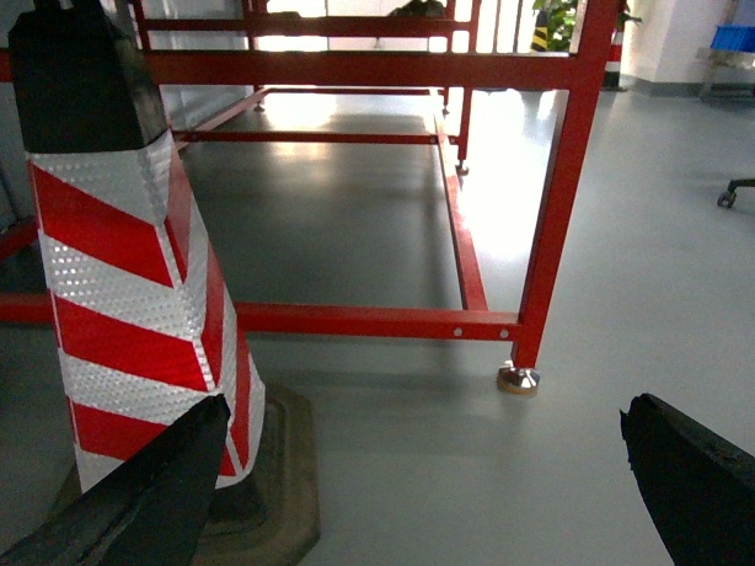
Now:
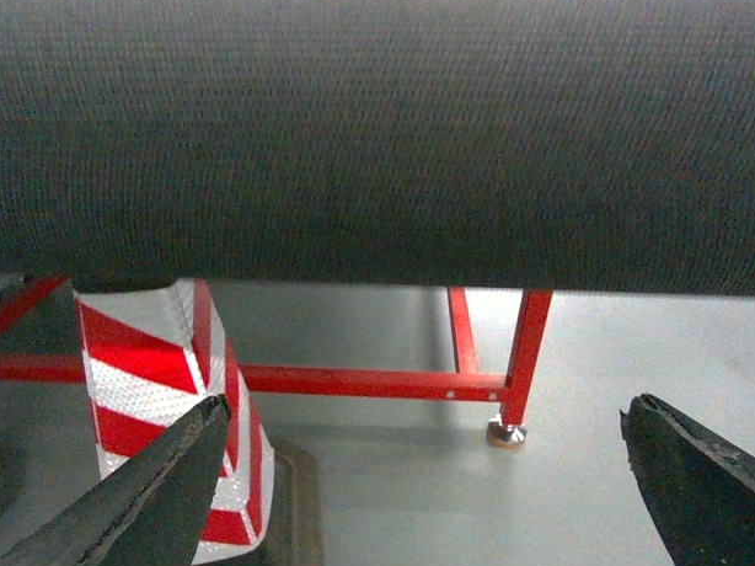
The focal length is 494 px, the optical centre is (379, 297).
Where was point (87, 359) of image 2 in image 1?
[44, 239]
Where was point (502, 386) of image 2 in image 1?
[514, 323]
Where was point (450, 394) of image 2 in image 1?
[458, 331]
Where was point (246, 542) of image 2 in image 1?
[231, 472]
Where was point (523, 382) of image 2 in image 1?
[537, 318]
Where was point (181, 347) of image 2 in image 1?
[152, 226]
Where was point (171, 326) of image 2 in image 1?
[141, 200]
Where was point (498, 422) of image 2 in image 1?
[509, 367]
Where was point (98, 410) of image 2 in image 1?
[58, 302]
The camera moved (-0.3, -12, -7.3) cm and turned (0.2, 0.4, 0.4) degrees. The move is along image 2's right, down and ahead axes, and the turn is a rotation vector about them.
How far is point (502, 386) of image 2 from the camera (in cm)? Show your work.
Same point in image 1: (514, 323)
Lens distortion: small
Corrected for the turn = (514, 323) rotated by (-0.2, -0.4, -0.4) degrees = (511, 324)
Shift in y = 324 − 386 = -62 px
Pixels from centre = 324 − 297 = 27 px
Depth = (focal length × move down − pixels from centre × move ahead) ÷ shift = (494 × (-12) − 27 × (-7.3)) ÷ (-62) = (-5928 − (-197.1)) ÷ (-62) = -5730.9 ÷ (-62) = 92.4 cm
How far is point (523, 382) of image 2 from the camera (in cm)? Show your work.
Same point in image 1: (537, 318)
Lens distortion: small
Corrected for the turn = (537, 318) rotated by (-0.2, -0.4, -0.4) degrees = (533, 319)
Shift in y = 319 − 382 = -63 px
Pixels from centre = 319 − 297 = 22 px
Depth = (focal length × move down − pixels from centre × move ahead) ÷ shift = (494 × (-12) − 22 × (-7.3)) ÷ (-63) = (-5928 − (-160.6)) ÷ (-63) = -5767.4 ÷ (-63) = 91.5 cm
